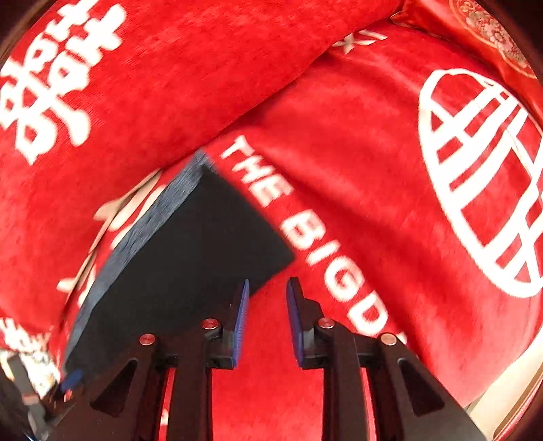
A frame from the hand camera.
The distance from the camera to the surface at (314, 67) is 199 mm.
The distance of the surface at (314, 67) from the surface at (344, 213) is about 192 mm.
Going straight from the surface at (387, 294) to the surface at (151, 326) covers 240 mm.
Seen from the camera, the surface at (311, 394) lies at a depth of 133 mm.
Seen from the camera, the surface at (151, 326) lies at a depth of 190 mm.
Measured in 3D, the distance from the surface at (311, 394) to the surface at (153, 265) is 208 mm.
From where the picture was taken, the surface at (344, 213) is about 175 mm away.
